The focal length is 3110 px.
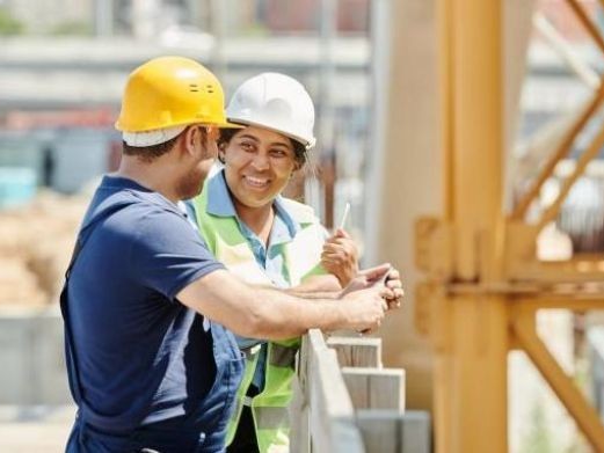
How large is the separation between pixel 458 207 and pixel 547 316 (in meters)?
30.2

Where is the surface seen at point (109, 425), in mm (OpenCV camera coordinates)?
(-475, 492, 7670)

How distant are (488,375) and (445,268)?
67 centimetres

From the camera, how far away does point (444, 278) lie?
16.9 m

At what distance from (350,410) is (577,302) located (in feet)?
34.8

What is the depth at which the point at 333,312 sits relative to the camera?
802 centimetres

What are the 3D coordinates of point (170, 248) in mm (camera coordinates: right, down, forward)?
(-310, 52, 7371)

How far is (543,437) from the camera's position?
109 feet

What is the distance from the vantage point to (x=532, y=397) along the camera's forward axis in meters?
40.4

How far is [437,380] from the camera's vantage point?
700 inches

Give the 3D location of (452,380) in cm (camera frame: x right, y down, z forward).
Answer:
(84, 85, 1724)

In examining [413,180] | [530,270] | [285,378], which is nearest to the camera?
[285,378]

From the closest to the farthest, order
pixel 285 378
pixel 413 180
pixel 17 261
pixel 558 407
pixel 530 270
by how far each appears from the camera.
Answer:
1. pixel 285 378
2. pixel 530 270
3. pixel 413 180
4. pixel 558 407
5. pixel 17 261

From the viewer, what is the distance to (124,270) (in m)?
7.42

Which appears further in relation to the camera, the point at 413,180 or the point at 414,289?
the point at 413,180

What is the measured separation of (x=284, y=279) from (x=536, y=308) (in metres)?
7.83

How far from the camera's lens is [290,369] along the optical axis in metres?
9.30

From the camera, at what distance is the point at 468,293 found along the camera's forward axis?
1683 centimetres

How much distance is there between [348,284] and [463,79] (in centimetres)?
837

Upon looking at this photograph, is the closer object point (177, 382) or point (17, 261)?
point (177, 382)

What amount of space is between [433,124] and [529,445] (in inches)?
144

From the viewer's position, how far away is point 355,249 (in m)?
8.81

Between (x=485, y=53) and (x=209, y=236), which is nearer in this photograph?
(x=209, y=236)
